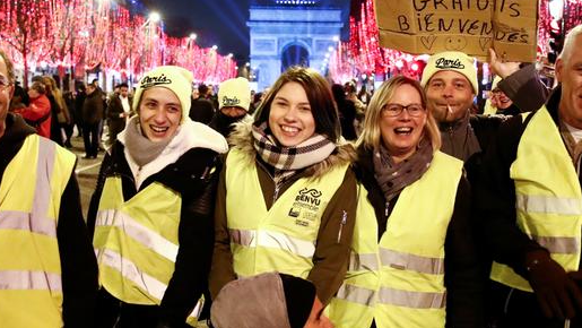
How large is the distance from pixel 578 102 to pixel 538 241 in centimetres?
63

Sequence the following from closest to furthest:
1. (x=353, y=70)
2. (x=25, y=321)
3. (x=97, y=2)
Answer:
(x=25, y=321) → (x=97, y=2) → (x=353, y=70)

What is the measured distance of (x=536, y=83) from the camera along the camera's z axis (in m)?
4.82

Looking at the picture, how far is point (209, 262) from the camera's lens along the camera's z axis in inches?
136

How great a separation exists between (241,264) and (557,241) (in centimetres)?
141

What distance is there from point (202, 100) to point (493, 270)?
34.2ft

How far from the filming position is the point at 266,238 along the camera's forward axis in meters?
3.27

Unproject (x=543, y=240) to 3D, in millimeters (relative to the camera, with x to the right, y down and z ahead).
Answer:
(1110, 337, 3213)

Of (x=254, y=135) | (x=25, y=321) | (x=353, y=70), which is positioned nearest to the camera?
(x=25, y=321)

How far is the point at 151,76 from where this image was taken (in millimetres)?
3867

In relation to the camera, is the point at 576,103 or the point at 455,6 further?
the point at 455,6

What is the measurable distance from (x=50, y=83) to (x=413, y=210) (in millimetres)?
12727

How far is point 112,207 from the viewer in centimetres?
363

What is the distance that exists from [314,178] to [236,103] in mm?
5207

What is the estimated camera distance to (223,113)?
28.1 feet

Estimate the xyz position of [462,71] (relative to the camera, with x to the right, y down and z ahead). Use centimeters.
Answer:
(110, -59, 468)

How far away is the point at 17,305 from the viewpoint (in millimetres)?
2898

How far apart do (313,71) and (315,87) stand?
10 cm

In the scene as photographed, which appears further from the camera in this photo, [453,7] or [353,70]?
[353,70]

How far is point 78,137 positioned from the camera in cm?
2916

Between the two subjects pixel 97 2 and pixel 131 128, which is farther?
pixel 97 2

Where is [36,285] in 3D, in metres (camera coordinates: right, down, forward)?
(-1.05, 0.50, 2.95)

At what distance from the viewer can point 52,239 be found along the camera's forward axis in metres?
3.03
